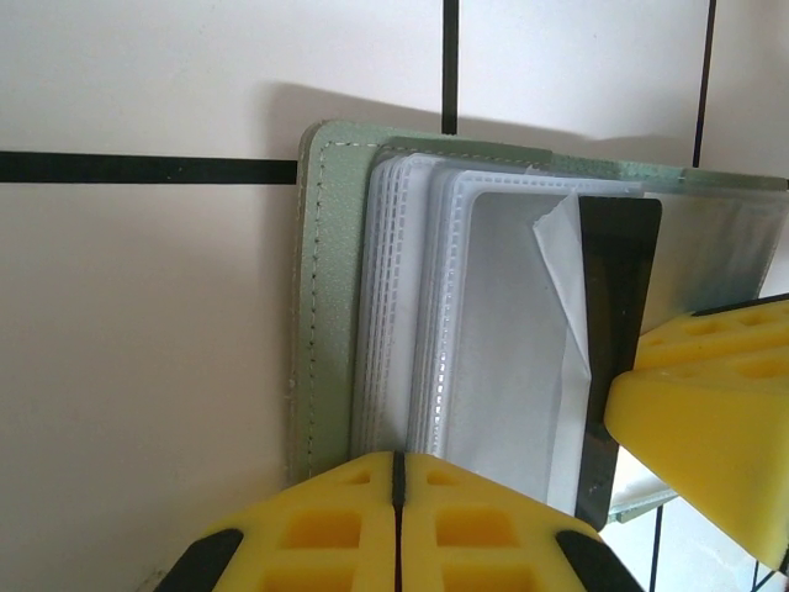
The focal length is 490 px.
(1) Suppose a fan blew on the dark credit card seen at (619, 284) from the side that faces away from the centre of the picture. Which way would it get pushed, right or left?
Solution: Left.
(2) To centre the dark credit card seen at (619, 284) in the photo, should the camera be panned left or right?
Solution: Right.
